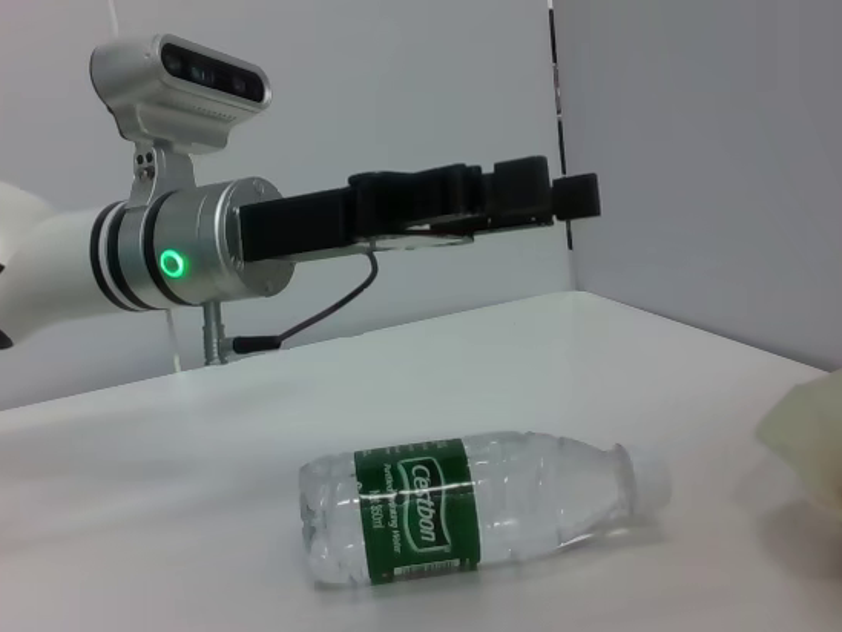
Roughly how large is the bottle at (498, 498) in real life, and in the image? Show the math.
Real span ≈ 17.5 cm
Edges: (304, 526), (668, 475)
Span in pixels = √((668 - 304)² + (526 - 475)²) = 368 px
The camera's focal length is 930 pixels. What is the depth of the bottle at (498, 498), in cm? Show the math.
Depth = focal length × real span / span in pixels = 930 × 17.5 / 368 = 44.2 cm
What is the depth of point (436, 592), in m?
0.436
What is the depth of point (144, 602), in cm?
46.1
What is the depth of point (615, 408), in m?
0.630
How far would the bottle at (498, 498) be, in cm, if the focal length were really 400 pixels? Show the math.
Depth = focal length × real span / span in pixels = 400 × 17.5 / 368 = 19.0 cm
